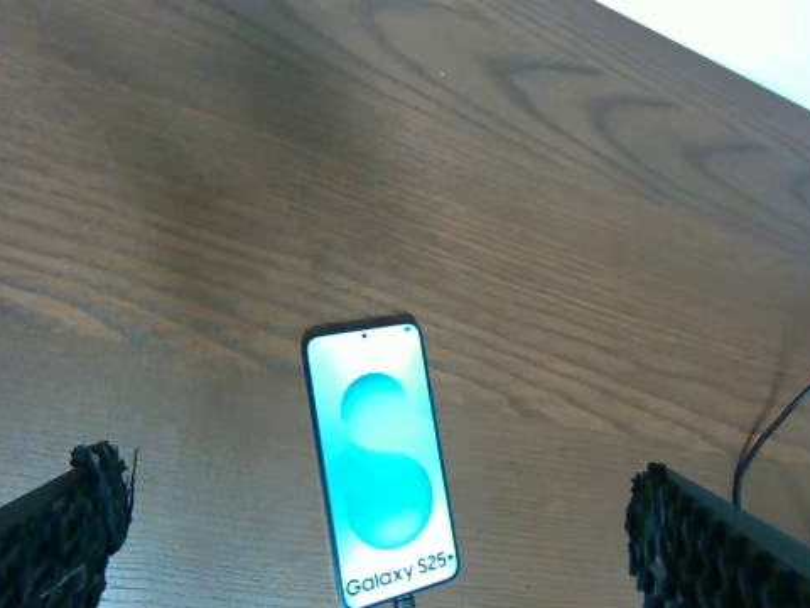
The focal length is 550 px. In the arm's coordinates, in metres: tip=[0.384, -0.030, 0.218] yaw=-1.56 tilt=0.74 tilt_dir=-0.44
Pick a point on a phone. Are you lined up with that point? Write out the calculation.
Phone: pixel (365, 357)
Where the gripper would land if lowered straight down: (222, 439)
Offset right in the image: about 0.079 m
Offset up in the image: about 0.048 m
Image right, in the arm's axes = (cos(yaw), sin(yaw)) = (cos(-1.56), sin(-1.56)) = (0.011, -1.000)
Image up, in the arm's axes = (-sin(yaw), cos(yaw)) = (1.000, 0.011)
Move = offset right * image right + offset up * image up = 0.079 * (0.011, -1.000) + 0.048 * (1.000, 0.011) = (0.049, -0.078) m
Goal = tip + move = (0.384, -0.030) + (0.049, -0.078) = (0.433, -0.108) m
Distance to move = sqrt(0.049^2 + (-0.078)^2) = 0.092 m
Lined up (within 0.02 m)? 0.092 >= 0.02, so no
